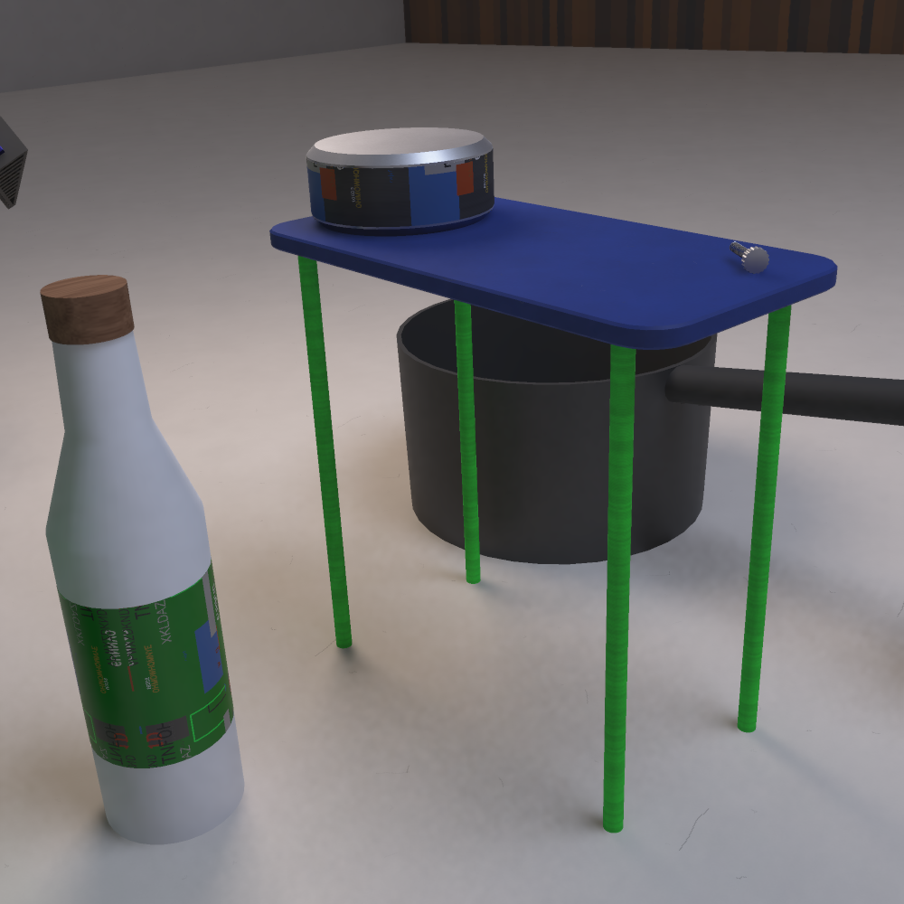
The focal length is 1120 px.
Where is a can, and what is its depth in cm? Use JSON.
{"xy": [400, 181], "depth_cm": 47.6}
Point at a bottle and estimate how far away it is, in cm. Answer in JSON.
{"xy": [136, 583], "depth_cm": 41.8}
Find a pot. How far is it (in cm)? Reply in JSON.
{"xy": [569, 431], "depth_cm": 62.8}
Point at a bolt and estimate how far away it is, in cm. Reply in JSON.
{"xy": [751, 258], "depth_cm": 40.8}
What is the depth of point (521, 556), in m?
0.668
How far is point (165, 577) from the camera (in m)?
0.423
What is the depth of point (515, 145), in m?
2.084
